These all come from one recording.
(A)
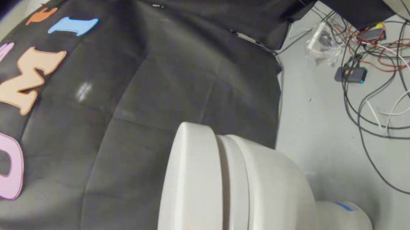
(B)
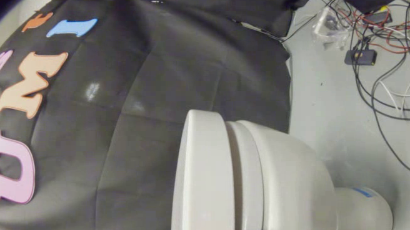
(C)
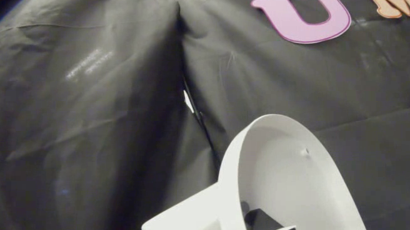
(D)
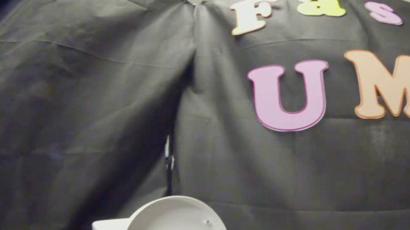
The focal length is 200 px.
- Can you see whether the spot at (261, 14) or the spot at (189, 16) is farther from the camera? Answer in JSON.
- {"value": "spot at (189, 16)"}
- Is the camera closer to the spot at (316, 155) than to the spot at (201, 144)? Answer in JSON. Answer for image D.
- {"value": true}
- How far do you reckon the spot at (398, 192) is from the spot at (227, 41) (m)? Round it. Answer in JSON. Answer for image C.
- {"value_m": 0.80}
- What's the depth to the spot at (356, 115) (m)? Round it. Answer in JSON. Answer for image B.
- {"value_m": 0.42}
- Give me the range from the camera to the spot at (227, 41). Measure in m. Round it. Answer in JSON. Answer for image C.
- {"value_m": 0.67}
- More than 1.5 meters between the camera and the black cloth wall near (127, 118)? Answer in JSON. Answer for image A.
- {"value": false}
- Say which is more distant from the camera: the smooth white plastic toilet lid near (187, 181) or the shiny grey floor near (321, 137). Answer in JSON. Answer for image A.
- {"value": "shiny grey floor"}
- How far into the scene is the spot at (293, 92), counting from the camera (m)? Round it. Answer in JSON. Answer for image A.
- {"value_m": 0.78}
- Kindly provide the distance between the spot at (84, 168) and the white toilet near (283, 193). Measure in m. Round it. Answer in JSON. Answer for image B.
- {"value_m": 0.66}
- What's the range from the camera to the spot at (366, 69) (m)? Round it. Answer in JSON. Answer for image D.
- {"value_m": 0.53}
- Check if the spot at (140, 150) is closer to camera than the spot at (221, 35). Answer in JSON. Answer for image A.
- {"value": true}
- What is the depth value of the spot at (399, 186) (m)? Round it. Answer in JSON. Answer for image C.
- {"value_m": 0.37}
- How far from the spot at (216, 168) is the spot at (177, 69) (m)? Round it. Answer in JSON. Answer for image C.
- {"value_m": 0.39}
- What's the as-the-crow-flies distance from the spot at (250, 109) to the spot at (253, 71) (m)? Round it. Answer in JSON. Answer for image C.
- {"value_m": 0.14}
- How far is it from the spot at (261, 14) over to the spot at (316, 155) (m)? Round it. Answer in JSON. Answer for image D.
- {"value_m": 0.78}
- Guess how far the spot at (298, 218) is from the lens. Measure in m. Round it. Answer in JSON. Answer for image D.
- {"value_m": 0.52}
